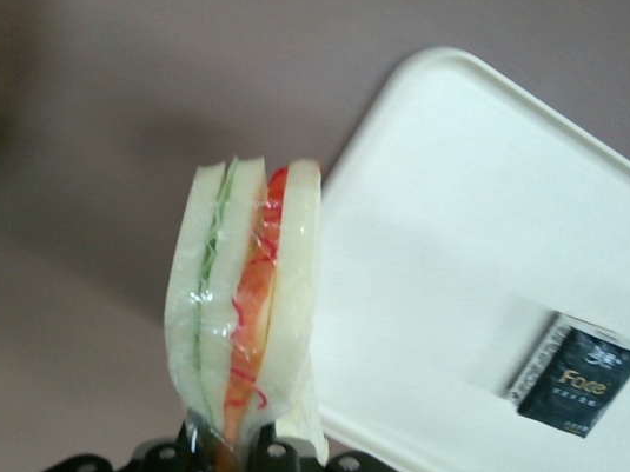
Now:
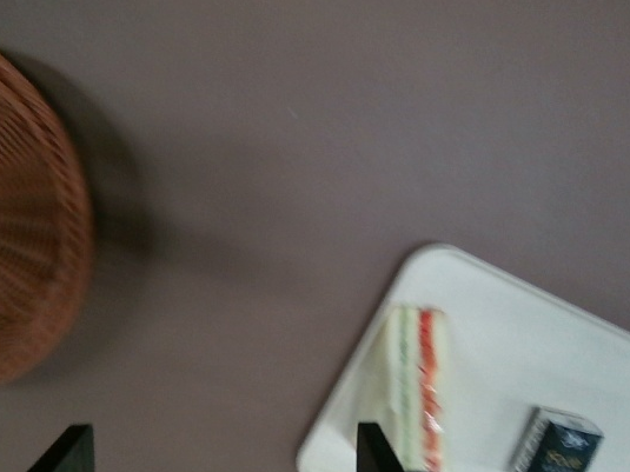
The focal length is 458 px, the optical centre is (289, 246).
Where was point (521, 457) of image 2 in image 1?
[523, 374]
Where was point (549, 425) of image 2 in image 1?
[570, 334]
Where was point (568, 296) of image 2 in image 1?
[627, 152]
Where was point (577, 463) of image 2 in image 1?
[600, 386]
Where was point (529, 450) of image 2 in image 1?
[536, 365]
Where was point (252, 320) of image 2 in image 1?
[173, 150]
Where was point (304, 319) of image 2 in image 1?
[245, 154]
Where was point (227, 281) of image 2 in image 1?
[140, 88]
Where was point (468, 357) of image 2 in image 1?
[470, 230]
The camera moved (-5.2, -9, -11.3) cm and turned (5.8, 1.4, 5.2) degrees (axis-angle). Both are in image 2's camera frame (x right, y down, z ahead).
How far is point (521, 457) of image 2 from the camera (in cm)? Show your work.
In image 1: (523, 374)
Lens distortion: small
Corrected for the turn = (523, 374) rotated by (-5.8, -1.4, -5.2) degrees = (529, 402)
Disparity in y = 402 - 457 = -55 px
Pixels from centre = 402 - 246 = 156 px
Depth = (focal length * move down - pixels from centre * move ahead) / disparity = (458 * (-9) - 156 * (-11.3)) / (-55) = (-4122 - (-1762.8)) / (-55) = -2359.2 / (-55) = 42.9 cm
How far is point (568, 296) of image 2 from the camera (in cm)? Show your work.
In image 1: (627, 152)
Lens distortion: small
Corrected for the turn = (627, 152) rotated by (-5.8, -1.4, -5.2) degrees = (597, 172)
Disparity in y = 172 - 296 = -124 px
Pixels from centre = 172 - 246 = -74 px
Depth = (focal length * move down - pixels from centre * move ahead) / disparity = (458 * (-9) - (-74) * (-11.3)) / (-124) = (-4122 - 836.2) / (-124) = -4958.2 / (-124) = 40.0 cm
